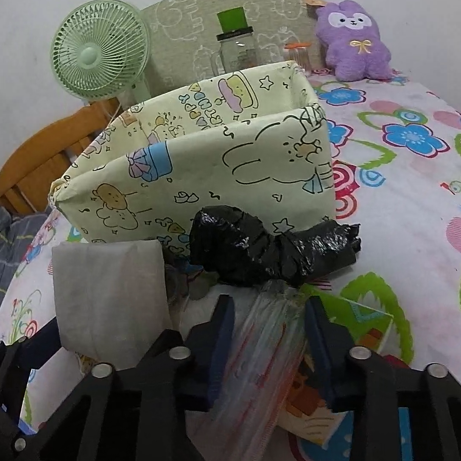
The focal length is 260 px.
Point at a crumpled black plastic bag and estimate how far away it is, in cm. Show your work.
Pixel: (271, 248)
Edges: (189, 240), (355, 261)
Size in pixels = sqrt((355 - 189)**2 + (261 - 240)**2) = 167 px
Physical size ~ 9.6 cm
Depth = focal length * physical size / size in pixels = 260 * 9.6 / 167 = 14.9 cm
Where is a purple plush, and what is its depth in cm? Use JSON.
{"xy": [351, 40], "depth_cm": 37.8}
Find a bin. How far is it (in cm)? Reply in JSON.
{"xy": [203, 168], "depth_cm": 13.4}
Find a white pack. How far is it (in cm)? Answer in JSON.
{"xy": [110, 286], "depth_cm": 10.5}
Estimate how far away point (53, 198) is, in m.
0.137
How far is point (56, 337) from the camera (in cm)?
11.7
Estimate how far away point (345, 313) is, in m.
0.121
